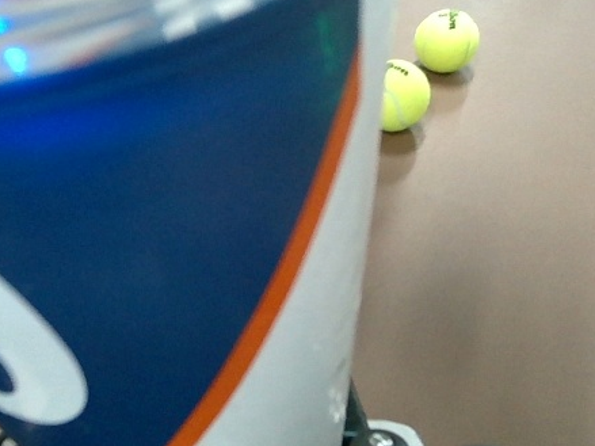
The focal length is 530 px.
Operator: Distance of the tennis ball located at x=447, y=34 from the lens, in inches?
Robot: Somewhere near 21.6 inches.
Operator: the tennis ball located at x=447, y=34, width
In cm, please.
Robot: 6.5 centimetres or so.
